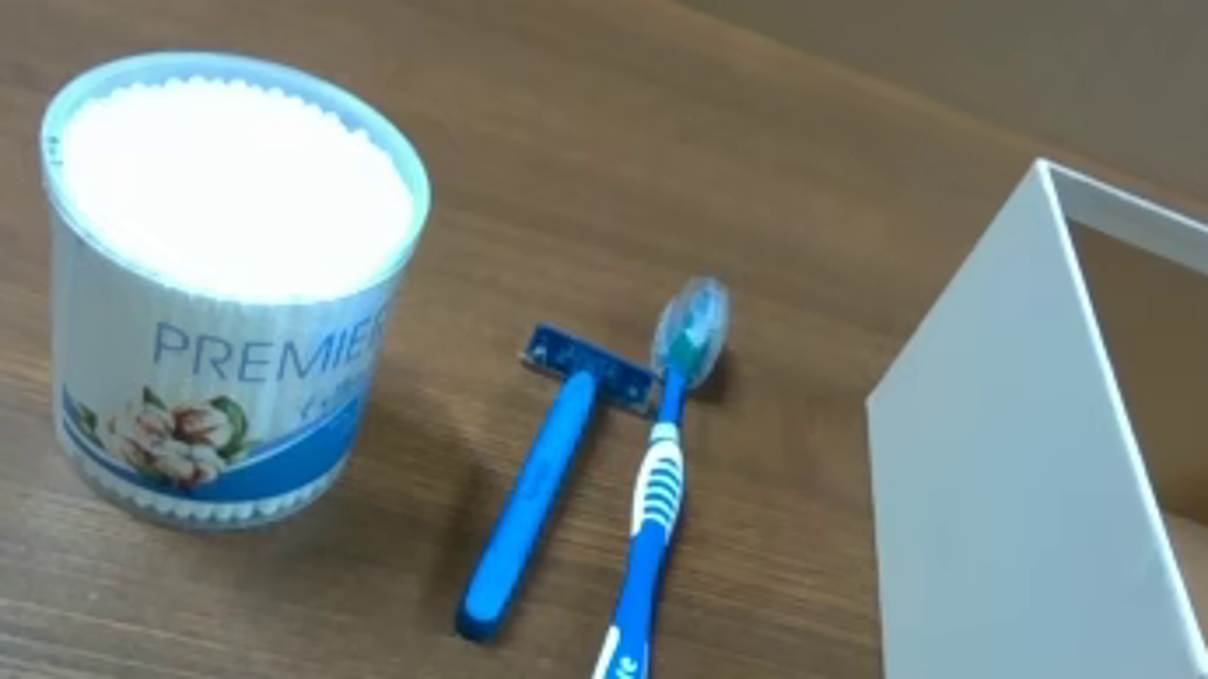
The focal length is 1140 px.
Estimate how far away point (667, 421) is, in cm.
34.0
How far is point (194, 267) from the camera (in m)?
0.22
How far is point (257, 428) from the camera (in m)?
0.25
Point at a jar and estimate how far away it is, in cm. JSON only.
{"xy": [236, 292], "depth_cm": 22.2}
